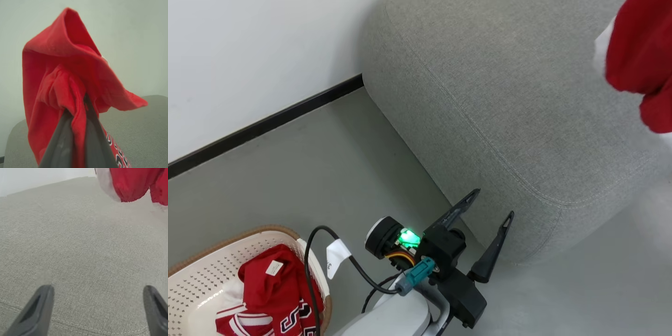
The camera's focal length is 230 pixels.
1. Is the spot at column 166, row 179 in excess of 6 in from the lens? Answer yes or no.
yes
2. what is distance of the spot at column 11, row 239 to the camera
Give it in inches.
16.9 in
3. need distance the spot at column 24, row 277 to the spot at column 75, row 315
Give it in inches.
4.1 in
